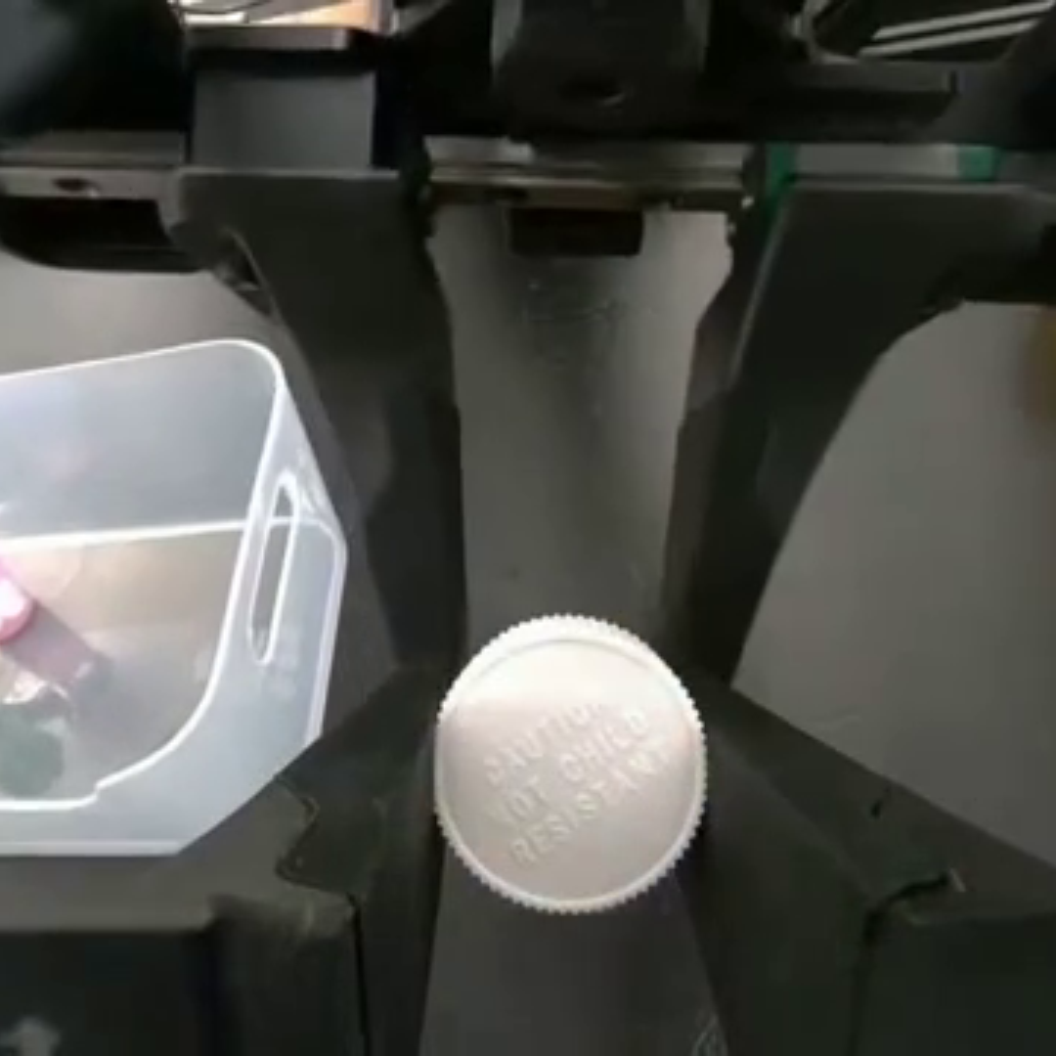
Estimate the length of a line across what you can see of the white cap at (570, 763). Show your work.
Physical size ≈ 2.8 cm
Endpoints: (570, 617), (570, 913)
Size in pixels = 913 - 617 = 296 px
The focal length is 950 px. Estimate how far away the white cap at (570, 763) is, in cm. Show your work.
Depth = focal length * physical size / size in pixels = 950 * 2.8 / 296 = 9.0 cm
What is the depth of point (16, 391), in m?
0.304
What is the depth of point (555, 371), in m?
0.359
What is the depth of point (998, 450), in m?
0.298
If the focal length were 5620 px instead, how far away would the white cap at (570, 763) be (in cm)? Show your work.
Depth = focal length * physical size / size in pixels = 5620 * 2.8 / 296 = 53.2 cm
